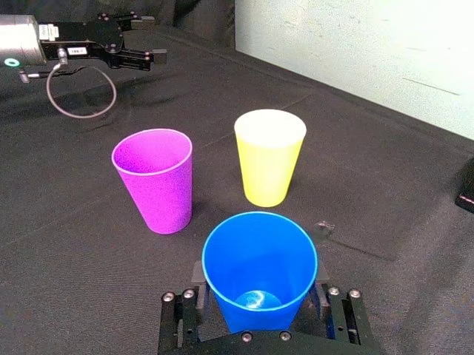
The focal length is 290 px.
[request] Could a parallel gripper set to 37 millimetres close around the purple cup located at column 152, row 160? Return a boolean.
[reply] False
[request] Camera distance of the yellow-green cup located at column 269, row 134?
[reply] 25.6 centimetres.
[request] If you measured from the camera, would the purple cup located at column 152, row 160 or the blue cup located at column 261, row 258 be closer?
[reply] The blue cup is nearer the lens.
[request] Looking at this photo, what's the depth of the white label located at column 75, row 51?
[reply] Close to 36.6 centimetres.
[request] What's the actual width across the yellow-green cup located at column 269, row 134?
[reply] roughly 5.4 centimetres
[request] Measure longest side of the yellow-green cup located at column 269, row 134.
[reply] About 9.2 centimetres, I think.
